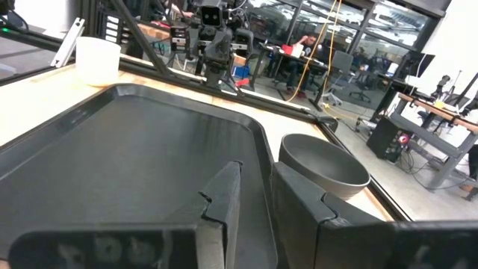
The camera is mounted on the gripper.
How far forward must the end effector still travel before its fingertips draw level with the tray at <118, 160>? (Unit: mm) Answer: 216 millimetres
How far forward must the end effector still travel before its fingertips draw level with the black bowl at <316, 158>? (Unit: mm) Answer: 327 millimetres
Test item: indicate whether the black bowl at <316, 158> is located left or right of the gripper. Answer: Right
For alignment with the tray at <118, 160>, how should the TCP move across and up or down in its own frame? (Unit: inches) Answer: 7.1 inches left, then 4.0 inches down
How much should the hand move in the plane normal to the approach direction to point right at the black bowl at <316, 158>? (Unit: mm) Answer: 141 millimetres right, then 150 millimetres down
